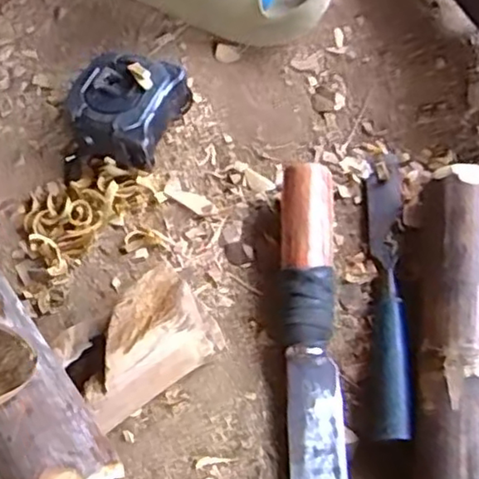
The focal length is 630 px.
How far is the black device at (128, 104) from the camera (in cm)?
49.7
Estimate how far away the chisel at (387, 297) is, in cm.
44.7
